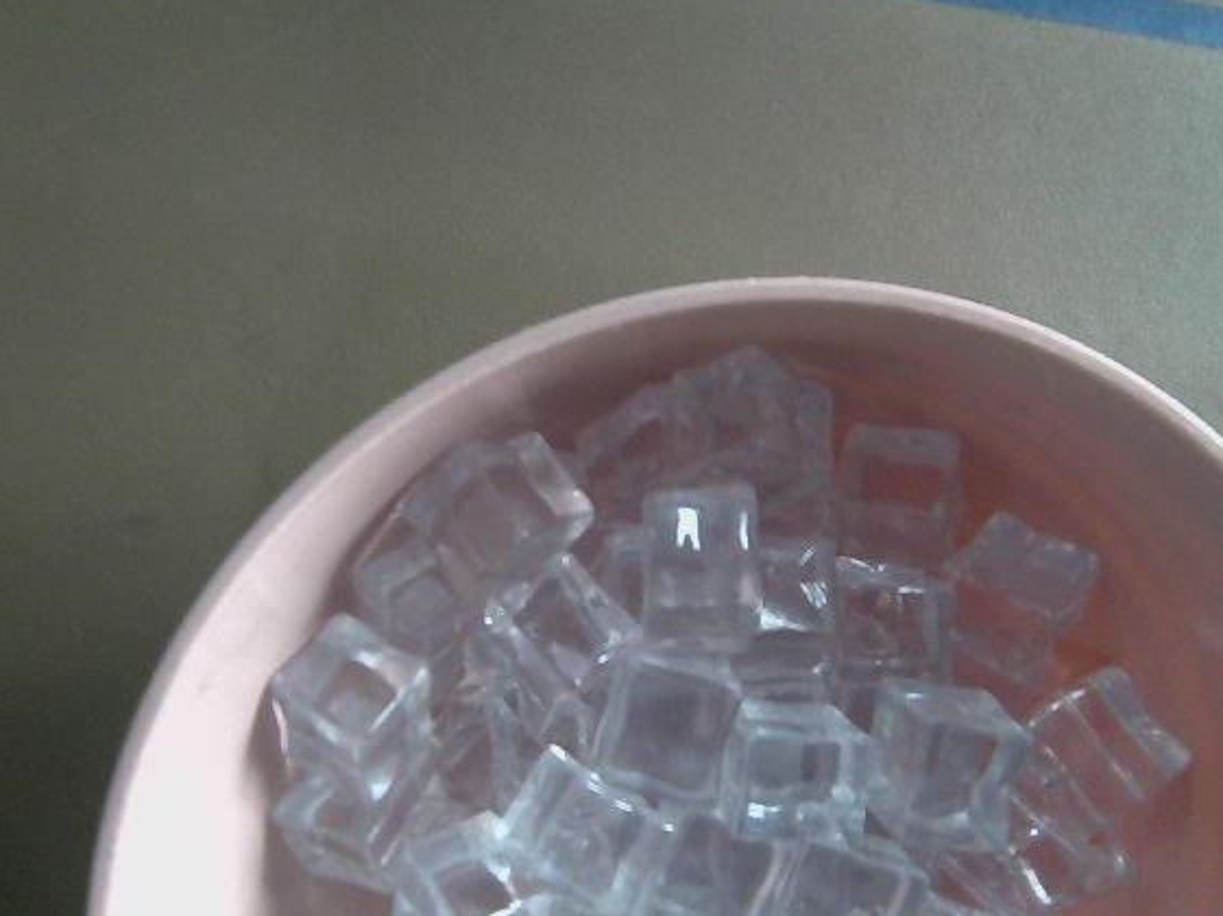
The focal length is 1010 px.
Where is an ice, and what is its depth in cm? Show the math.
Pixel: (899, 472)
Edge pixels: (894, 561), (905, 428)
Span in the image = √((905 - 894)² + (561 - 428)²) = 133 px
Actual span ≈ 2.6 cm
Distance = focal length × actual span / span in the image = 1010 × 2.6 / 133 = 19.7 cm
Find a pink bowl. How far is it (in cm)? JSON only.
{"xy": [1208, 598], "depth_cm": 17.8}
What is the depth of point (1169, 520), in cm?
17.2
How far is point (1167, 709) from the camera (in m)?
0.200
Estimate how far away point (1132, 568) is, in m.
0.191
